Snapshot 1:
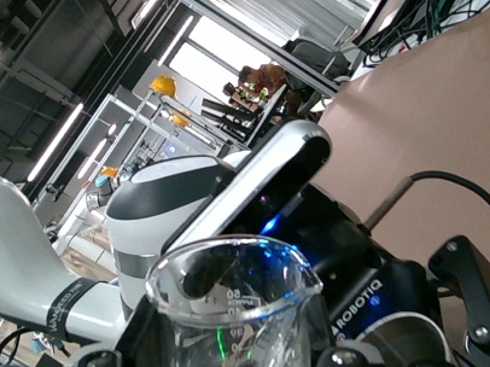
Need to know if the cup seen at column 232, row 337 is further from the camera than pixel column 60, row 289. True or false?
false

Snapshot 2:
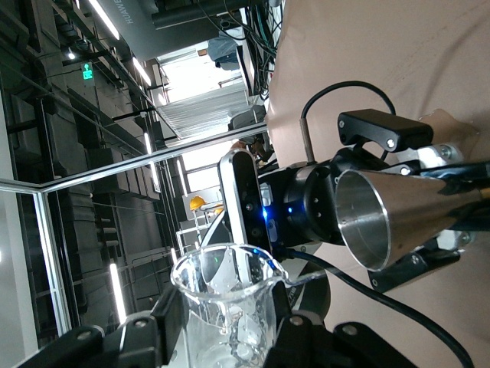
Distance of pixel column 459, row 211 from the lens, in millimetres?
174 millimeters

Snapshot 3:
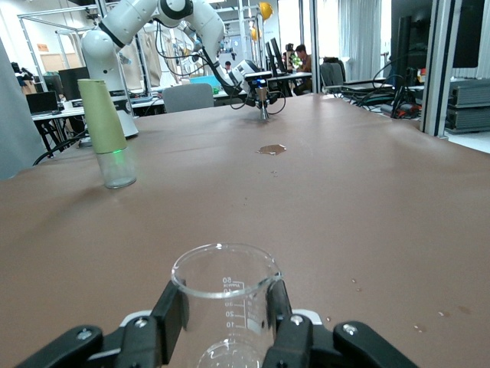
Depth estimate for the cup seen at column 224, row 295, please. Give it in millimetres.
131 millimeters

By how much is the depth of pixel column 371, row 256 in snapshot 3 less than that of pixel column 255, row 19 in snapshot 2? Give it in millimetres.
558 millimeters

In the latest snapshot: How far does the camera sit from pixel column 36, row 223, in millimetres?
545 millimeters

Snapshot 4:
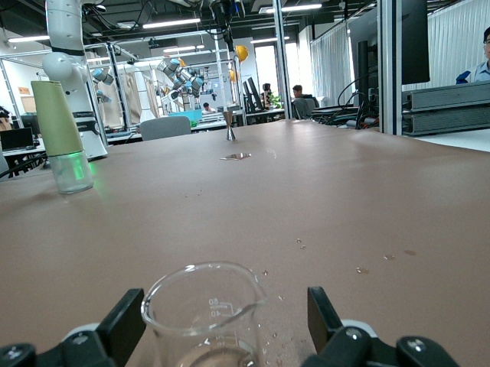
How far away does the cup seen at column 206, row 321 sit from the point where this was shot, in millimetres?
174 millimeters

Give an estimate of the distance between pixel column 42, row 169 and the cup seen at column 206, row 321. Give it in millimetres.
1185 millimeters

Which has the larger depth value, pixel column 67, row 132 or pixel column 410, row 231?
pixel column 67, row 132

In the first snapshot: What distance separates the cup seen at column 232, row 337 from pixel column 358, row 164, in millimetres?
729 millimeters

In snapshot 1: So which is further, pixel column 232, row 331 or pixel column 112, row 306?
pixel column 112, row 306

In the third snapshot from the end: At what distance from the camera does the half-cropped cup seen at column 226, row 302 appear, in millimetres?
133 millimeters

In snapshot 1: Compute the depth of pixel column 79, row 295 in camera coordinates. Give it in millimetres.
451 millimeters

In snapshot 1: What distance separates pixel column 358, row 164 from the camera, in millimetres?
833 millimeters

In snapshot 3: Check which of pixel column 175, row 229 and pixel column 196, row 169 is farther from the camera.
pixel column 196, row 169

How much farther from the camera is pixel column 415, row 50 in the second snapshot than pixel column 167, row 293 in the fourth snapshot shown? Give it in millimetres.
116 millimeters

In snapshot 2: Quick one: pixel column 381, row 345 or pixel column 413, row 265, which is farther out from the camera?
pixel column 413, row 265

